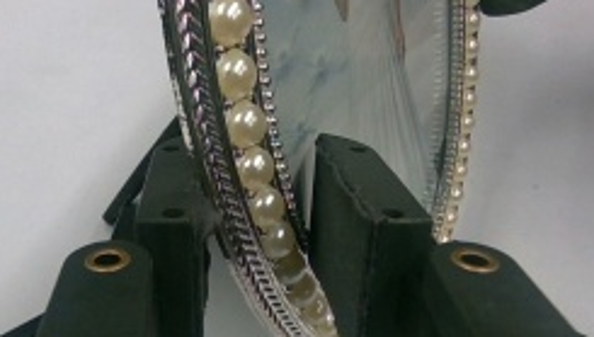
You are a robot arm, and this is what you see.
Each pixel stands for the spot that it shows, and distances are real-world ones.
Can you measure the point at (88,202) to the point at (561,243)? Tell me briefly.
It comes to 18.4 centimeters.
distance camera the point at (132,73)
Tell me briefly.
Somewhere near 26.0 centimeters.
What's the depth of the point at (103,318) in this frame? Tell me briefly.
Depth: 6.2 centimeters.
